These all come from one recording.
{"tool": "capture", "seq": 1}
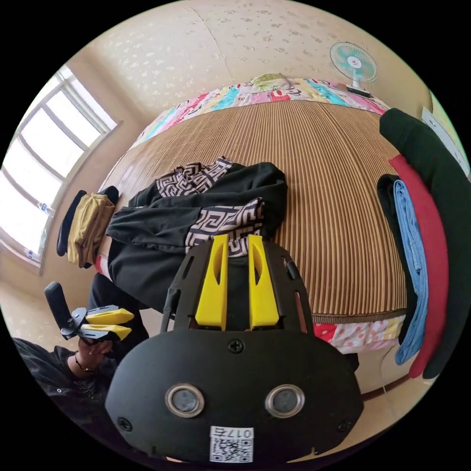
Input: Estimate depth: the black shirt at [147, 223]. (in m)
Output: 0.301 meters
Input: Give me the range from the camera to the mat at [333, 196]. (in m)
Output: 0.220 meters
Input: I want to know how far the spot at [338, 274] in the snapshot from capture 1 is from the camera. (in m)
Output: 0.175 meters
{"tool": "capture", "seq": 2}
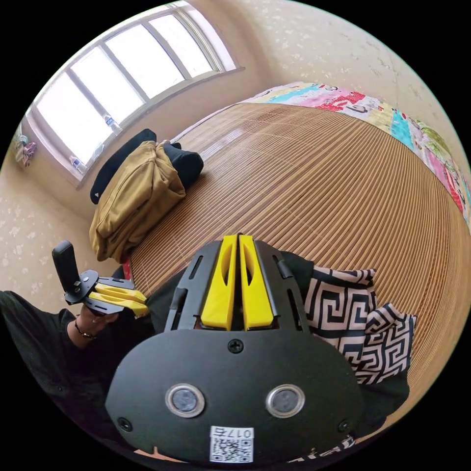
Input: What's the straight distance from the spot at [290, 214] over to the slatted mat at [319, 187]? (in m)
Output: 0.082 meters
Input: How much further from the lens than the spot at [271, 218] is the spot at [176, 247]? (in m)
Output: 0.044 meters
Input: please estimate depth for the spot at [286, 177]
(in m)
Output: 0.240 meters
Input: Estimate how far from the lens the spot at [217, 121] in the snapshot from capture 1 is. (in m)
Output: 0.491 meters
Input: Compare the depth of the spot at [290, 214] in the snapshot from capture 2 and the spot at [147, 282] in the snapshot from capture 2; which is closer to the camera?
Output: the spot at [290, 214] in the snapshot from capture 2
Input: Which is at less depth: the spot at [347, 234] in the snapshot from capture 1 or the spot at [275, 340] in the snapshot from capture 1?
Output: the spot at [275, 340] in the snapshot from capture 1
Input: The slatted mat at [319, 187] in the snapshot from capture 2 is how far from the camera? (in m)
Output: 0.209 meters
